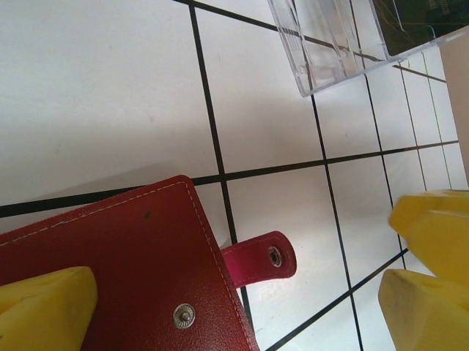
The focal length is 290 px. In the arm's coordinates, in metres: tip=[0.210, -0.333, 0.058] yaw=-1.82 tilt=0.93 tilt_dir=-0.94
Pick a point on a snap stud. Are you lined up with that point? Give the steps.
Snap stud: at (185, 316)
Where the gripper would land if lowered straight down: (191, 274)
Offset right in the image ≈ -0.002 m
Offset up in the image ≈ -0.016 m
Image right, in the arm's axes = (cos(yaw), sin(yaw)) = (cos(-1.82), sin(-1.82)) = (-0.247, -0.969)
Image up, in the arm's axes = (-sin(yaw), cos(yaw)) = (0.969, -0.247)
Move = offset right · image right + offset up · image up = -0.002 · (-0.247, -0.969) + (-0.016) · (0.969, -0.247) = (-0.015, 0.006) m
Target = tip + move = (0.210, -0.333) + (-0.015, 0.006) = (0.195, -0.327) m
Length of the move = √((-0.015)² + 0.006²) = 0.016 m
Lined up (within 0.02 m)? 0.016 < 0.02, so yes
